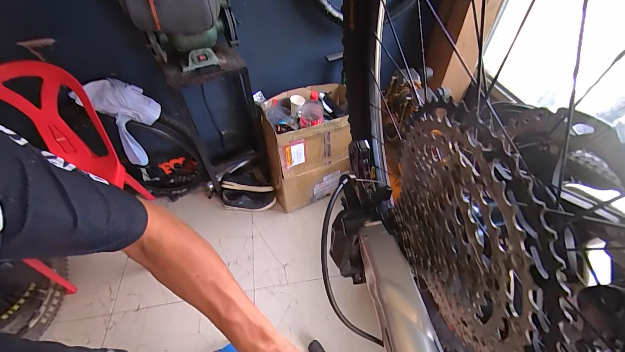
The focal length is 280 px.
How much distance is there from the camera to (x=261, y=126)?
129.8cm

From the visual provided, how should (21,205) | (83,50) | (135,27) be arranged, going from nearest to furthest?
(21,205)
(135,27)
(83,50)

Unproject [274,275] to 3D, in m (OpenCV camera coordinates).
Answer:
(-0.169, 0.437, 1.228)

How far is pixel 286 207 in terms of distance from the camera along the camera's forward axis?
143.7 cm

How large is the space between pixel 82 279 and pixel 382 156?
144.5 centimetres

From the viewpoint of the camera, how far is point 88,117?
3.498 feet

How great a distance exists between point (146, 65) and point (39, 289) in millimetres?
1014

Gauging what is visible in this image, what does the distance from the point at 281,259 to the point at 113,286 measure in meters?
0.747

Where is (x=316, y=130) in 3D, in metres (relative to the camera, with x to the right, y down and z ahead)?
(0.018, -0.182, 1.124)

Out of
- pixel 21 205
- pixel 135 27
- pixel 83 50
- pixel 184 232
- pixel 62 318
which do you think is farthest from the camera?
pixel 83 50

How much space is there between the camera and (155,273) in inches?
15.04

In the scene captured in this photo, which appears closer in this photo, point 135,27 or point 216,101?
point 135,27

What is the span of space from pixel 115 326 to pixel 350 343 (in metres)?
0.949

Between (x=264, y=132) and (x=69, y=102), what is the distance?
759mm

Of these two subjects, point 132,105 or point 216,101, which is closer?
point 132,105

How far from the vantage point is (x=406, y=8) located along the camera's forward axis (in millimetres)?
1112

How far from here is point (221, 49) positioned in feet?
3.605

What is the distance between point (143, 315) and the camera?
115.9 cm

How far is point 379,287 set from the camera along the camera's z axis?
0.173m

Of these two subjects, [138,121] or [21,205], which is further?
[138,121]

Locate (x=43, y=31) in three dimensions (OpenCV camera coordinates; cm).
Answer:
(-112.8, -60.7, 116.4)

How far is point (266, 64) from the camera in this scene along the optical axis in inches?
52.03

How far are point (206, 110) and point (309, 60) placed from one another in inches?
21.52
